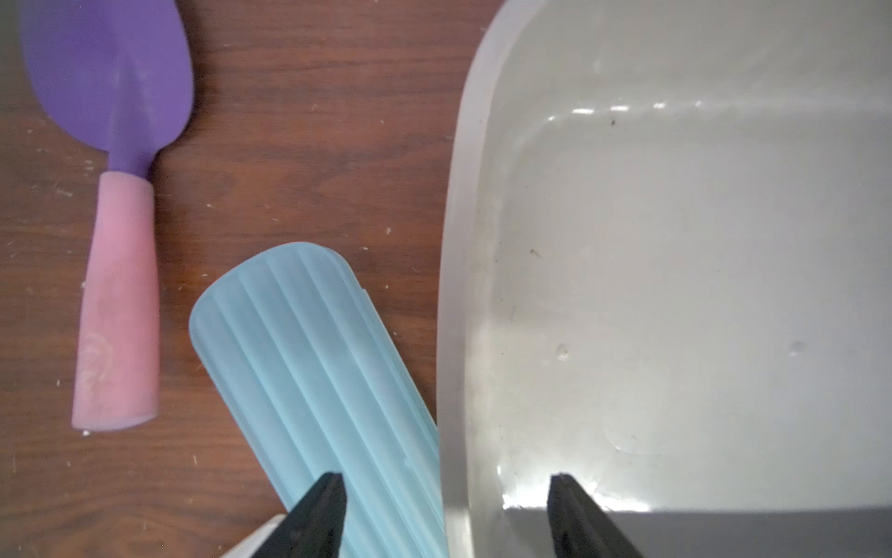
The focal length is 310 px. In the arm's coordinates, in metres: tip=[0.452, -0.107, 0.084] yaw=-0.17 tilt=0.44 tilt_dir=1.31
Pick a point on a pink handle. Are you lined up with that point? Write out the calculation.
Pink handle: pixel (116, 241)
Going straight down, the gripper lands at: (446, 471)
Offset right in the image ≈ -0.140 m
Offset up in the image ≈ 0.072 m
Image right, in the arm's axes = (cos(yaw), sin(yaw)) = (cos(-0.17), sin(-0.17)) = (0.986, -0.169)
Image up, in the arm's axes = (-sin(yaw), cos(yaw)) = (0.169, 0.986)
Move = offset right · image right + offset up · image up = -0.140 · (0.986, -0.169) + 0.072 · (0.169, 0.986) = (-0.126, 0.095) m
New position = tip + move = (0.452, -0.107) + (-0.126, 0.095) = (0.326, -0.012) m
Length of the move = √((-0.126)² + 0.095²) = 0.158 m
Lined up (within 0.02 m)? 0.158 ≥ 0.02, so no
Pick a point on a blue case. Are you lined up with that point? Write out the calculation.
Blue case: pixel (313, 362)
Going straight down, the gripper lands at: (446, 471)
Offset right in the image ≈ -0.059 m
Offset up in the image ≈ 0.020 m
Image right, in the arm's axes = (cos(yaw), sin(yaw)) = (cos(-0.17), sin(-0.17)) = (0.986, -0.169)
Image up, in the arm's axes = (-sin(yaw), cos(yaw)) = (0.169, 0.986)
Move = offset right · image right + offset up · image up = -0.059 · (0.986, -0.169) + 0.020 · (0.169, 0.986) = (-0.055, 0.030) m
New position = tip + move = (0.452, -0.107) + (-0.055, 0.030) = (0.397, -0.077) m
Length of the move = √((-0.055)² + 0.030²) = 0.063 m
Lined up (within 0.02 m)? 0.063 ≥ 0.02, so no
